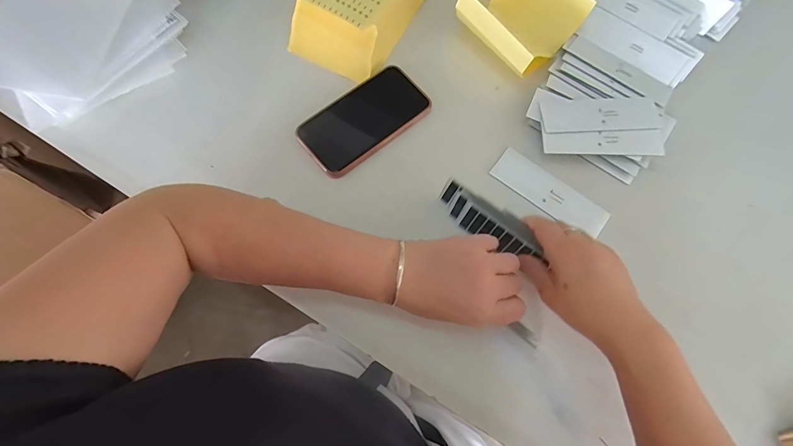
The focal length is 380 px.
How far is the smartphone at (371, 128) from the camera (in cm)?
44.8
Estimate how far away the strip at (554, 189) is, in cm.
44.0
